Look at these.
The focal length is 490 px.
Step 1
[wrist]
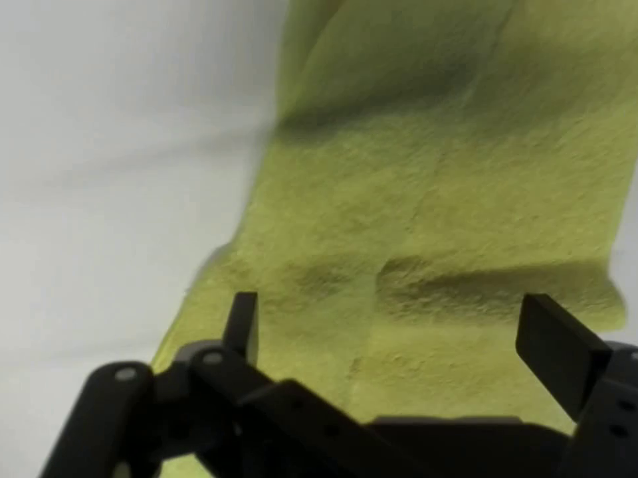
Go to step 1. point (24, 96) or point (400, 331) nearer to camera point (24, 96)
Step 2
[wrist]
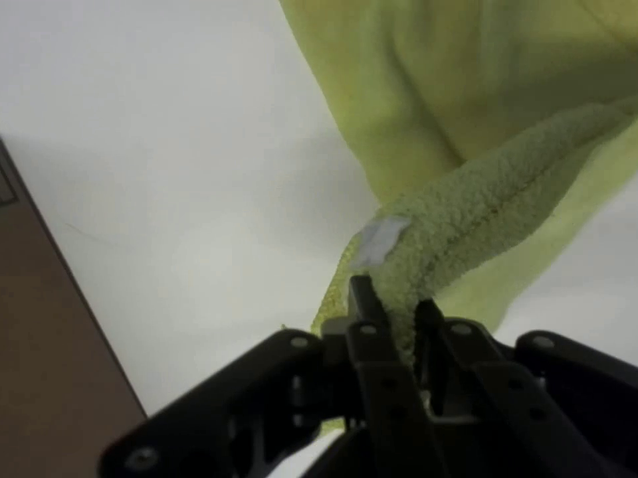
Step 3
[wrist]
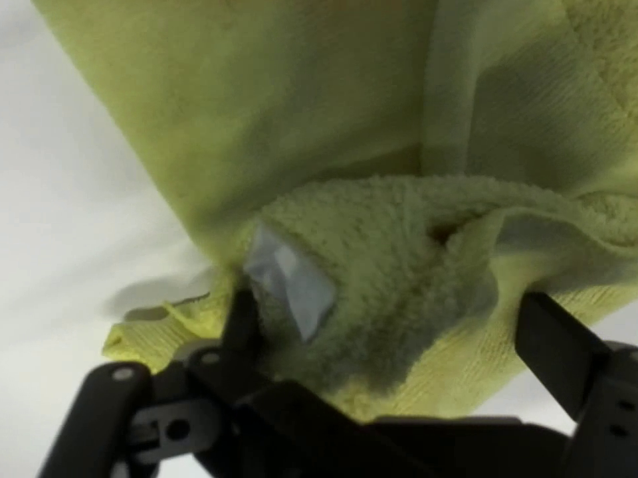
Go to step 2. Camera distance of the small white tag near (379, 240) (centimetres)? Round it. 17 centimeters
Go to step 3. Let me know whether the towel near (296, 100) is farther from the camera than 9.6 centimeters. yes
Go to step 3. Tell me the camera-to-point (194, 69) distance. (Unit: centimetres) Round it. 13 centimeters
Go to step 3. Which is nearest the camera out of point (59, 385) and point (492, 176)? point (492, 176)
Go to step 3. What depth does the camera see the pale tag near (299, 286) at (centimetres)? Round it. 14 centimeters
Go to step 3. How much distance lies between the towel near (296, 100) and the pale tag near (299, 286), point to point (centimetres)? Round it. 5 centimeters
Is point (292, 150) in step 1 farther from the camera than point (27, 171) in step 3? yes
